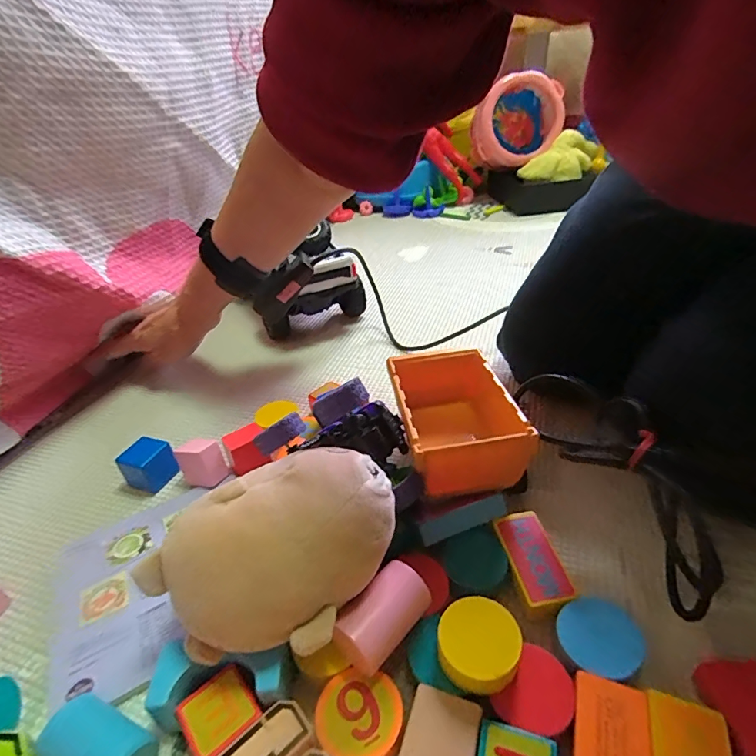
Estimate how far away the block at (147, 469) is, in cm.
35.5
